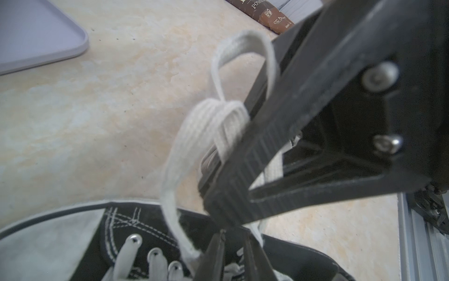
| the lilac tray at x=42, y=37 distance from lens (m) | 0.188 |
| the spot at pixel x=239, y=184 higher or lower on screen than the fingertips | higher |
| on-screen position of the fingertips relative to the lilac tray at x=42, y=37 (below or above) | below |
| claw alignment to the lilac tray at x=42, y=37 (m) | left: 0.223; up: 0.114 |
